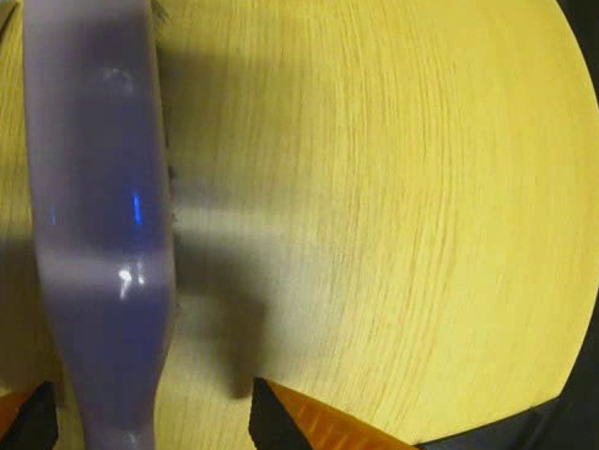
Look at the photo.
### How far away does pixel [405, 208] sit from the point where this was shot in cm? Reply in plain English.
Roughly 15.5cm.

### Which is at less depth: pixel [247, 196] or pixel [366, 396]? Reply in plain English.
Pixel [247, 196] is closer to the camera.

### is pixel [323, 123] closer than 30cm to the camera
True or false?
true

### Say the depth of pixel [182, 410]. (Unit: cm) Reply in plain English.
Looks like 13.1cm.

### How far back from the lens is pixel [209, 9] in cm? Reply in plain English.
I'd estimate 12.4cm.

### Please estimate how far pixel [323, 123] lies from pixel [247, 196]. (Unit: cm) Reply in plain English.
Somewhere around 4.1cm.

